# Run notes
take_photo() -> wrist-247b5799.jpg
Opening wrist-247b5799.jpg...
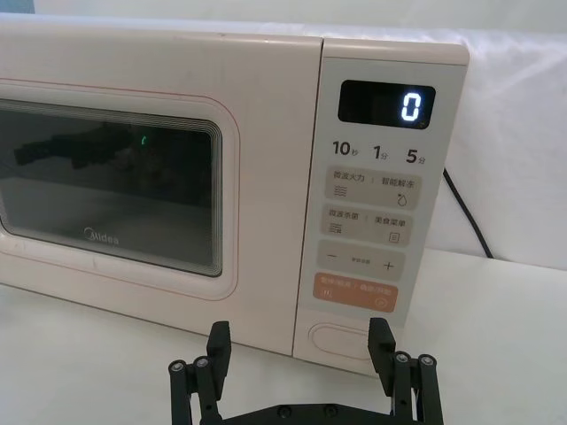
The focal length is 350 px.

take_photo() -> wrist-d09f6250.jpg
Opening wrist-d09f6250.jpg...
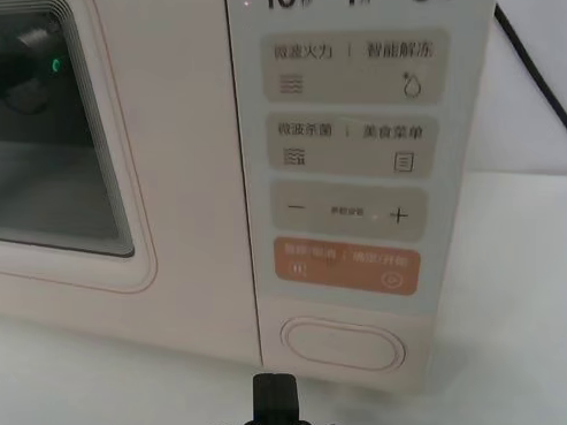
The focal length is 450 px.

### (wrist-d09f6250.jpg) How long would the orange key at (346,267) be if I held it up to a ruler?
5.9 centimeters

